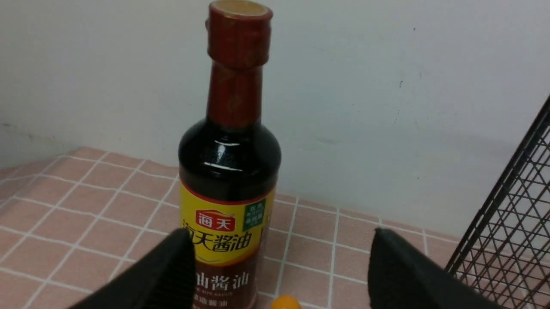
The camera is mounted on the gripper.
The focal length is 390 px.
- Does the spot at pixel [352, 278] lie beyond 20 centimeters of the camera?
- yes
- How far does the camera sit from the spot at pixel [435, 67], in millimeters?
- 341 millimeters
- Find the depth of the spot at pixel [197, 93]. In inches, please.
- 15.8 inches
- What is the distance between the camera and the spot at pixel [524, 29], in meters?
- 0.311 meters
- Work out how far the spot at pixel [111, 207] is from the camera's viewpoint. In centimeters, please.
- 40.4 centimeters
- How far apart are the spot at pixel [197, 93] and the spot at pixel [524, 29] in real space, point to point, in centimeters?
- 29.6 centimeters
